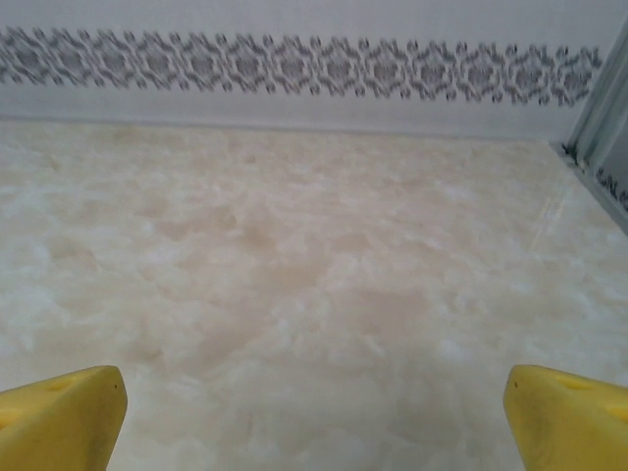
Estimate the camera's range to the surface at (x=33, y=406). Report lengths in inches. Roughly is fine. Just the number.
3
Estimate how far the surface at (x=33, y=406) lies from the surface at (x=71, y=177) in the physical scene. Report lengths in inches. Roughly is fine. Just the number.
16
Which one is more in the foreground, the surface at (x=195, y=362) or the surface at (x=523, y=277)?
surface at (x=195, y=362)
